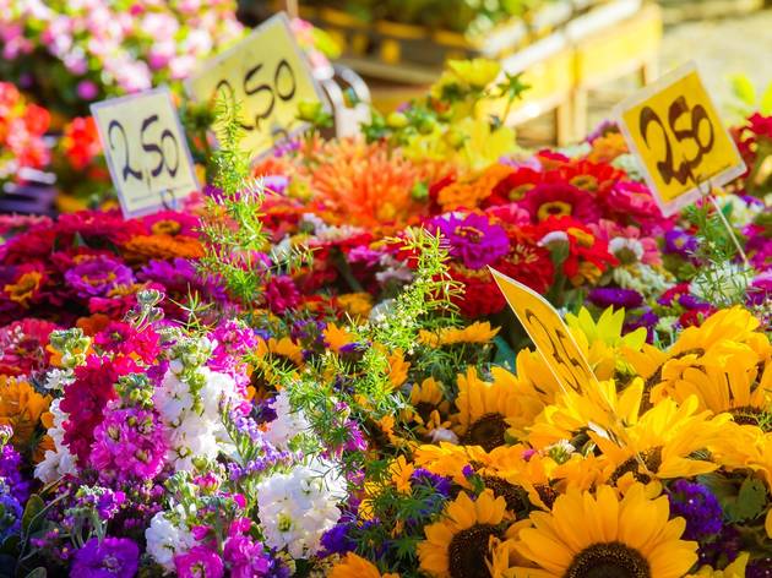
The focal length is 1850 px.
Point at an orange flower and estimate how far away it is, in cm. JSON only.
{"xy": [370, 184], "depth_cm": 229.6}
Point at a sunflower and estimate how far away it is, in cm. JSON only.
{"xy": [663, 443], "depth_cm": 136.3}
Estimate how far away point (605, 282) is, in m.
2.008
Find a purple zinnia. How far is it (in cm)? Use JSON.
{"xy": [472, 239], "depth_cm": 186.4}
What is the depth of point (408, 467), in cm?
142.1
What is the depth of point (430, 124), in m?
2.482
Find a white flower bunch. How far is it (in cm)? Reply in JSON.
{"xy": [194, 410], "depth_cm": 143.0}
